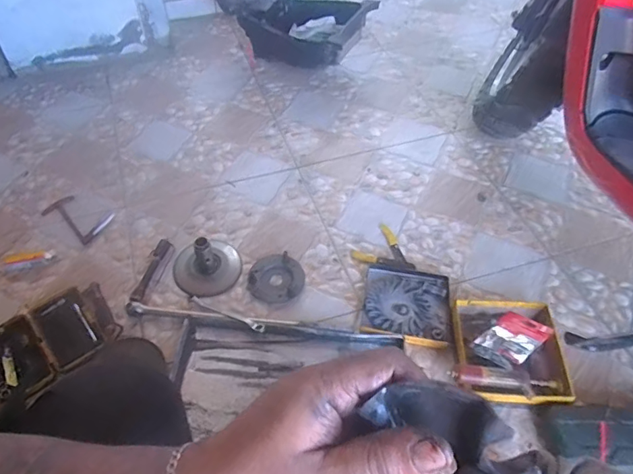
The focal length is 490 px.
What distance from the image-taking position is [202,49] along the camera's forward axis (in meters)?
1.437

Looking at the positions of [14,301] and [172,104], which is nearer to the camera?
[14,301]

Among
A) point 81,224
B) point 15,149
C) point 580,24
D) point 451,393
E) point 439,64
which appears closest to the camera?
point 451,393

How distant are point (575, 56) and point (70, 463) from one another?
82.2 cm

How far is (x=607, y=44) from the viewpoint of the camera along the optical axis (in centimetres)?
72.5

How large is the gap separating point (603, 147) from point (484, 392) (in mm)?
413

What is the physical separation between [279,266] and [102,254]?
14.44 inches

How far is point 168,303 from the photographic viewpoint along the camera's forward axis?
0.908m

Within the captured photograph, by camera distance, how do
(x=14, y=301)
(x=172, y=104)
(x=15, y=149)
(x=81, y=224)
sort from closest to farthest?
(x=14, y=301), (x=81, y=224), (x=15, y=149), (x=172, y=104)

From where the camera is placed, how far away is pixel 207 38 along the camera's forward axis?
4.815 feet

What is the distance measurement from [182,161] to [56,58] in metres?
0.515

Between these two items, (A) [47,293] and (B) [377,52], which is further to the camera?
(B) [377,52]

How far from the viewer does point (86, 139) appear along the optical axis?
3.892ft

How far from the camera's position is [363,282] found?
956mm

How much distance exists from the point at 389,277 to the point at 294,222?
239 mm

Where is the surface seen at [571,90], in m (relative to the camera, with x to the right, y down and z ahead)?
(0.394, -0.227, 0.788)

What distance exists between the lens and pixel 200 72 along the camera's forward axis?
4.517ft

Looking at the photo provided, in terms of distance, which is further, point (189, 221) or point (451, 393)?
point (189, 221)

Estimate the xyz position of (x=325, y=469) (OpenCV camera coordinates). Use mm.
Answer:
(4, 103, 217)

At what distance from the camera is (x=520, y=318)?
0.873 m

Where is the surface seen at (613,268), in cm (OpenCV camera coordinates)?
(57.7, 6.1, 99.7)

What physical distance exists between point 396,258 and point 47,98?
99.3 centimetres

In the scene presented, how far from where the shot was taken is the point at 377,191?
1107 millimetres
